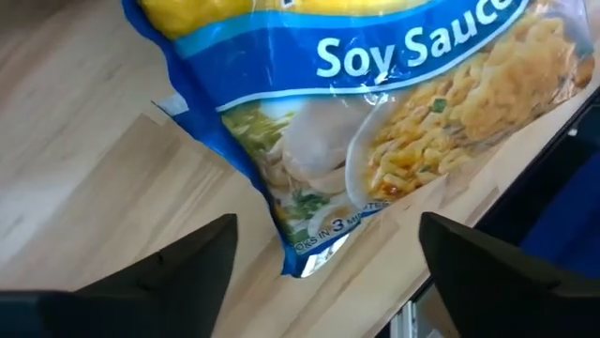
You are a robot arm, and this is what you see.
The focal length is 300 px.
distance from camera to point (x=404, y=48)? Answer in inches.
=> 3.0 inches.
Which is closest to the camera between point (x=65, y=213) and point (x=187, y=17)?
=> Point (x=187, y=17).
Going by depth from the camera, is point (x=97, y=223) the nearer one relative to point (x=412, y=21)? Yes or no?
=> No.
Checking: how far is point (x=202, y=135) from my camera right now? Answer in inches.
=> 3.3 inches.
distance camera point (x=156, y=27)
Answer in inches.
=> 2.8 inches.
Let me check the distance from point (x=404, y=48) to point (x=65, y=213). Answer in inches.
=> 4.8 inches.
